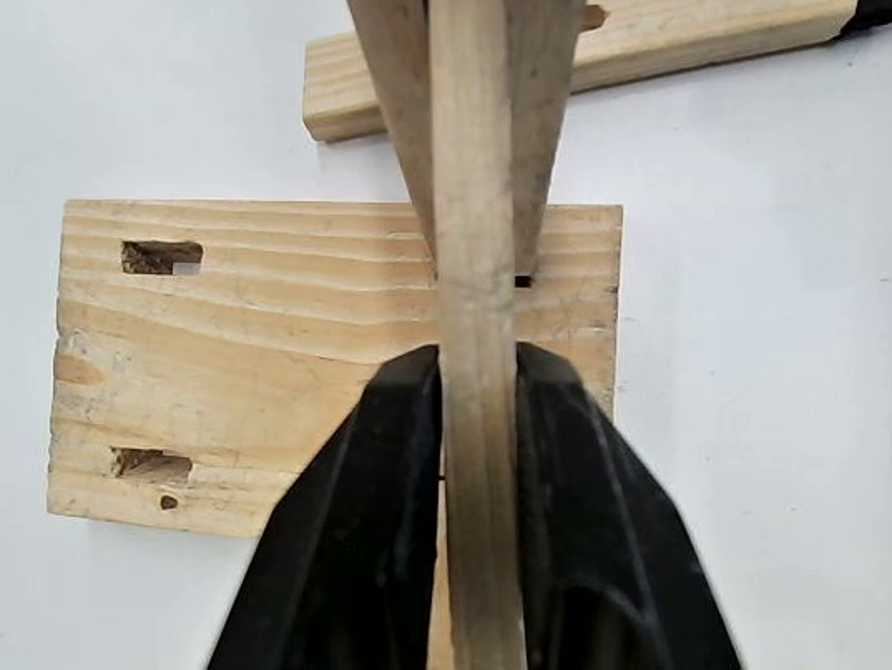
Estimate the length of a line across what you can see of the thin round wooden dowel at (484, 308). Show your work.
True size ≈ 1.2 cm
Opposite edges: (437, 310), (512, 307)
Size in the image = √((512 − 437)² + (310 − 307)²) = 75 px
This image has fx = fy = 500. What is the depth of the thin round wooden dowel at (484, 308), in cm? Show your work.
Distance = focal length × true size ÷ size in the image = 500 × 1.2 ÷ 75 = 8.0 cm
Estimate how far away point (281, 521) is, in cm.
6.2
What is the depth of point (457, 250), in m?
0.08
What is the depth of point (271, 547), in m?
0.06
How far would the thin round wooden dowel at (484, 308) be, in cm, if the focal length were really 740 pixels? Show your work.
Distance = focal length × true size ÷ size in the image = 740 × 1.2 ÷ 75 = 11.8 cm
